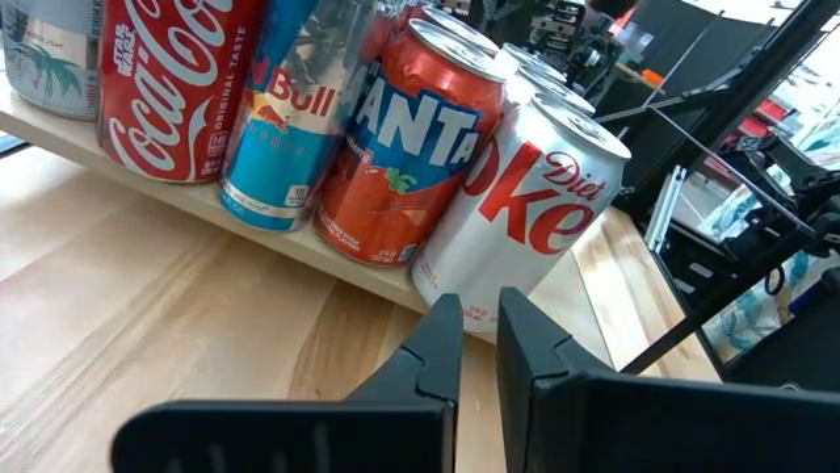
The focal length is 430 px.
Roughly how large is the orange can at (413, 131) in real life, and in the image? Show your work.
True size ≈ 12.7 cm
Endpoints: (345, 252), (465, 42)
Apparent size = √((465 - 345)² + (252 - 42)²) = 242 px
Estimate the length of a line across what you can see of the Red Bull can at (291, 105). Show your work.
True size ≈ 5.0 cm
Endpoints: (244, 92), (347, 122)
Apparent size = √((347 - 244)² + (122 - 92)²) = 107 px
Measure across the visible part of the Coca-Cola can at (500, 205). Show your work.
True size ≈ 6.5 cm
Endpoints: (465, 182), (567, 250)
Apparent size = √((567 - 465)² + (250 - 182)²) = 123 px
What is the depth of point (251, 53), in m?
0.194
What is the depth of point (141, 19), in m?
0.176
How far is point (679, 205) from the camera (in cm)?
75.7
